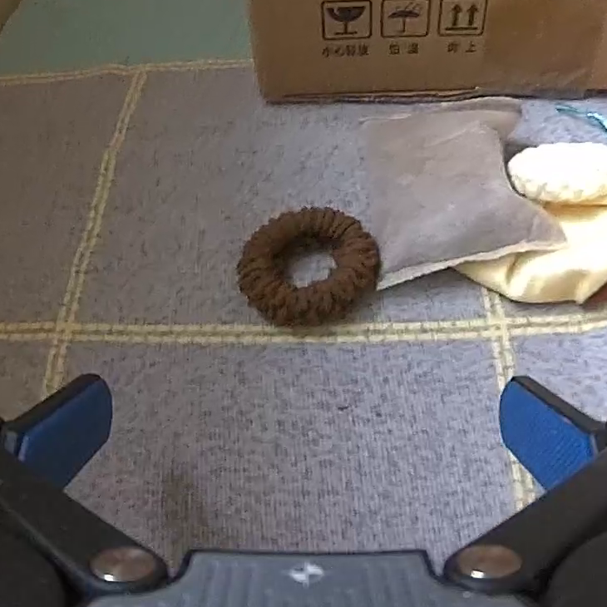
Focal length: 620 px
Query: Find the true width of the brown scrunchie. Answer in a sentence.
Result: To fit around the brown scrunchie, the fingers should spread 4.6 cm.
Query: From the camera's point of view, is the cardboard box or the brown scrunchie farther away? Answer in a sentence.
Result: Seen from the camera, of the brown scrunchie and the cardboard box the further one is the cardboard box.
